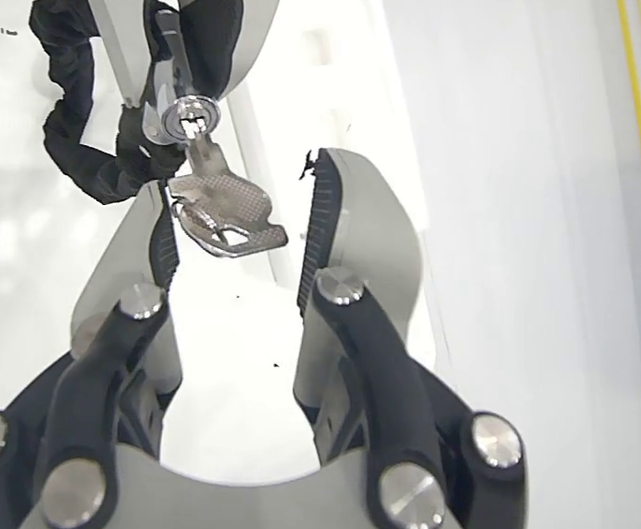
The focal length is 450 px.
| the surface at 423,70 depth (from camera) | 1446 millimeters |
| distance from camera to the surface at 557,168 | 1990 millimeters |
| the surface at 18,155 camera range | 327 millimeters |
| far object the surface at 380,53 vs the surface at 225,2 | The surface at 380,53 |
